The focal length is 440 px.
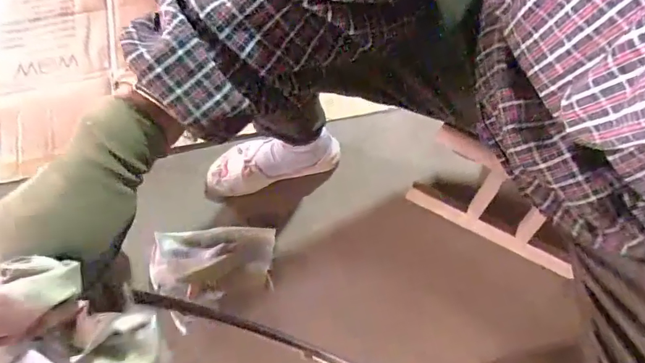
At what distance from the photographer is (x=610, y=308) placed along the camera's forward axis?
37.7cm

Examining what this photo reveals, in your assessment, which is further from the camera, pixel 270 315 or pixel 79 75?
pixel 79 75

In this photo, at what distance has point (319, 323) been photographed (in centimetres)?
77.6

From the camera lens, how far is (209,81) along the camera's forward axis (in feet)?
0.982

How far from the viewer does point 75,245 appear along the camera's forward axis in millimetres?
288

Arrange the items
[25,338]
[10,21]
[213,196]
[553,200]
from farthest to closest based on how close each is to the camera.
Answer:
[10,21]
[213,196]
[553,200]
[25,338]

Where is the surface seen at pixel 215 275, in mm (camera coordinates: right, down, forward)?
(-188, 165, 773)

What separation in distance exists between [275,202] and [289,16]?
54.8cm

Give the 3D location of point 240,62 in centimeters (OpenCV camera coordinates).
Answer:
(-5.8, -8.4, 31.1)

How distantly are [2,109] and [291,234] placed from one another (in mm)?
656

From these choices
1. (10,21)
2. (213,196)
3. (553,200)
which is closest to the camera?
(553,200)

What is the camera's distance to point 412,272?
80.7 cm

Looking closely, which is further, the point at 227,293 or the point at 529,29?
the point at 227,293

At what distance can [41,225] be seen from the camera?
0.279 m

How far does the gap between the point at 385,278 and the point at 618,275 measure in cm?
45.9

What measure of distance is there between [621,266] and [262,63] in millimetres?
347

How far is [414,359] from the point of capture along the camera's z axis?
0.746m

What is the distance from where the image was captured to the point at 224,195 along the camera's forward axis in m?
0.821

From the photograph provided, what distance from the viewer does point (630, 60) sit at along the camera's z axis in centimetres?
22.2

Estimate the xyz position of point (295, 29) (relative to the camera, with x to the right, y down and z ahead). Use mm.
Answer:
(-20, -112, 324)

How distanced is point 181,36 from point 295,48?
0.082 m

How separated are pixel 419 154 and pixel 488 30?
45.1 centimetres

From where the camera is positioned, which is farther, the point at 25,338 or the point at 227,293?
the point at 227,293
